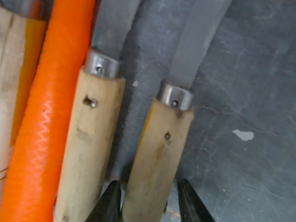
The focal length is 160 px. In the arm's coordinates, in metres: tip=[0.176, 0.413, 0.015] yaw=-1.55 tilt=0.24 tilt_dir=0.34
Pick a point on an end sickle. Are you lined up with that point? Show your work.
End sickle: pixel (162, 148)
Where the gripper would land: (150, 188)
Offset right in the image ≈ 0.007 m
Offset up in the image ≈ 0.037 m
Image right, in the arm's axes = (cos(yaw), sin(yaw)) = (cos(-1.55), sin(-1.55)) = (0.021, -1.000)
Image up, in the arm's axes = (-sin(yaw), cos(yaw)) = (1.000, 0.021)
Move = offset right * image right + offset up * image up = 0.007 * (0.021, -1.000) + 0.037 * (1.000, 0.021) = (0.037, -0.006) m
New position = tip + move = (0.176, 0.413) + (0.037, -0.006) = (0.213, 0.407) m
Length of the move = sqrt(0.037^2 + (-0.006)^2) = 0.037 m
Lined up (within 0.02 m)? 0.037 >= 0.02, so no
